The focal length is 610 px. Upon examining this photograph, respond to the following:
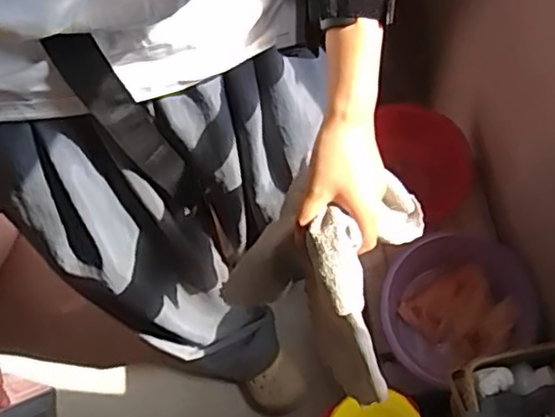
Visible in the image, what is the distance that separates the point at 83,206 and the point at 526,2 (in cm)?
64.6

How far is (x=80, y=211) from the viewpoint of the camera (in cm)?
59.2

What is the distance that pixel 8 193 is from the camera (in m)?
0.587

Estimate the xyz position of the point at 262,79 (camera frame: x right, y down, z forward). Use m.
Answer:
(-0.011, -0.121, 0.566)

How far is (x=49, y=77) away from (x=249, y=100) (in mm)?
188

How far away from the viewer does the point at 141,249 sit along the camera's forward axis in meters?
0.711

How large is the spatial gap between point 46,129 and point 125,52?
0.108 m

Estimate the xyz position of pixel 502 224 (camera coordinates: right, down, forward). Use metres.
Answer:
(0.405, 0.028, 1.050)

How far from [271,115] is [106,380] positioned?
83.2 centimetres

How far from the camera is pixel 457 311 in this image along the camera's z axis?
1.018m

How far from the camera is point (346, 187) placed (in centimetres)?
46.9

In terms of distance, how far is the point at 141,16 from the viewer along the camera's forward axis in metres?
0.384

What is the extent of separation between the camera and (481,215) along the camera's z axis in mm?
1089

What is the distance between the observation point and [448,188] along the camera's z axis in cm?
103.6

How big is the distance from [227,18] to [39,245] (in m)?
0.336

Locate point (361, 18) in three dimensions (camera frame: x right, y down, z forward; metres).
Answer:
(0.061, -0.137, 0.423)

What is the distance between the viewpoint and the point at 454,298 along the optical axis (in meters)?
1.030

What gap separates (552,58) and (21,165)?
2.116 feet
